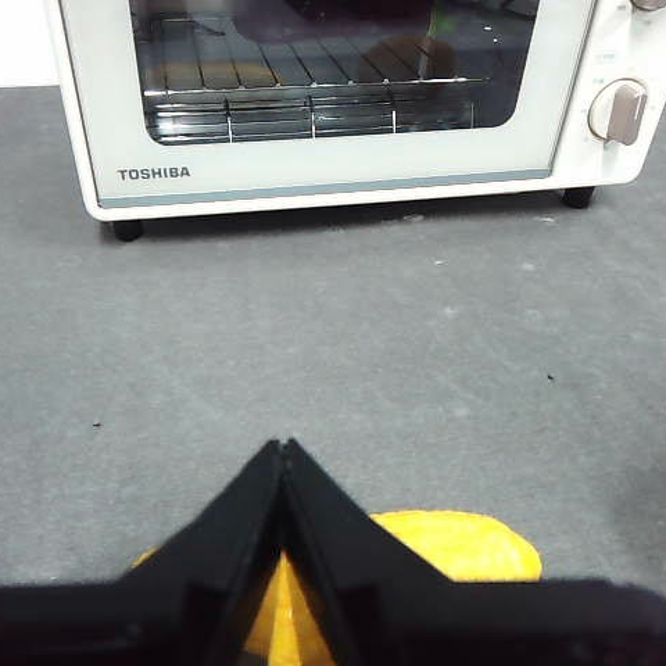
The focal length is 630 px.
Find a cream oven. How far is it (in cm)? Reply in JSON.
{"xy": [207, 107], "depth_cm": 35.9}
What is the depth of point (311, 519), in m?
0.094
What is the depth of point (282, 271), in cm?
39.1
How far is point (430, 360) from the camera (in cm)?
32.4
